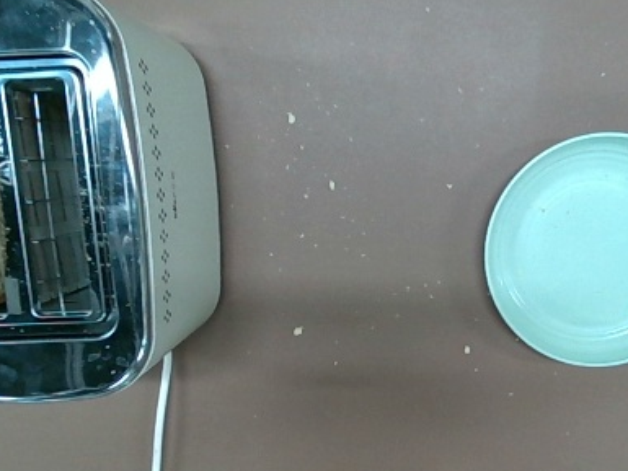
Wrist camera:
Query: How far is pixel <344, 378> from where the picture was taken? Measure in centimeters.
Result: Approximately 56.2 centimeters.
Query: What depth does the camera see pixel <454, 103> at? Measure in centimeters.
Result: 52.3 centimeters or so.
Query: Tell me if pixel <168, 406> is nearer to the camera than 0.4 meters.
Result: No
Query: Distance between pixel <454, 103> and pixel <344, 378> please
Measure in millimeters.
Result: My estimate is 258 millimeters.
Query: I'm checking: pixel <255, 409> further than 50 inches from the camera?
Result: No
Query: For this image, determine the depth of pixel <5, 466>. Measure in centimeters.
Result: It's roughly 61.4 centimeters from the lens.
